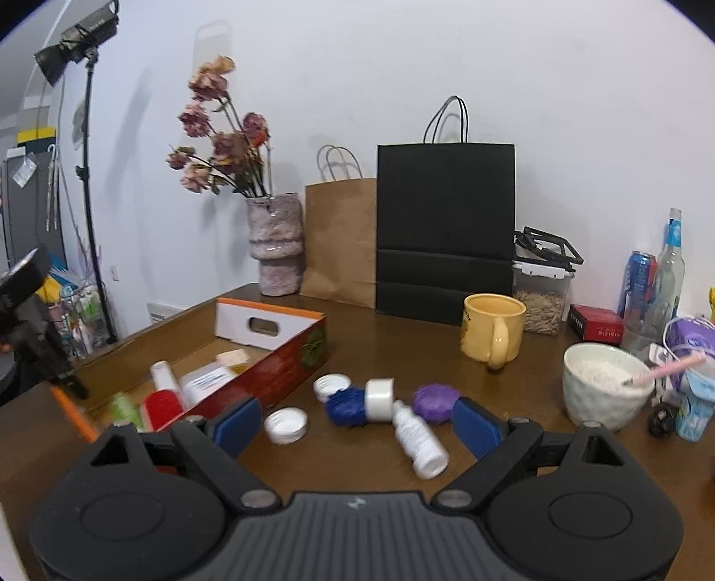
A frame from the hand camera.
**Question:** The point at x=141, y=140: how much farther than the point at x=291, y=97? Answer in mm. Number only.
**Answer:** 343

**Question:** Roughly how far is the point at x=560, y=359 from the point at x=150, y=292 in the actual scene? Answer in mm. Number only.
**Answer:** 1533

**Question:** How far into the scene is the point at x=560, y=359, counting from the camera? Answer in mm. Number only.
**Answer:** 439

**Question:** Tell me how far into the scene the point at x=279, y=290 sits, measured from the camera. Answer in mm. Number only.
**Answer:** 791

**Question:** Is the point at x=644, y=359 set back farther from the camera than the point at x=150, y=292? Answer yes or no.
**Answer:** No.

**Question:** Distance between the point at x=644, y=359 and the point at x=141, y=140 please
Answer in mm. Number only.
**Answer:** 1707

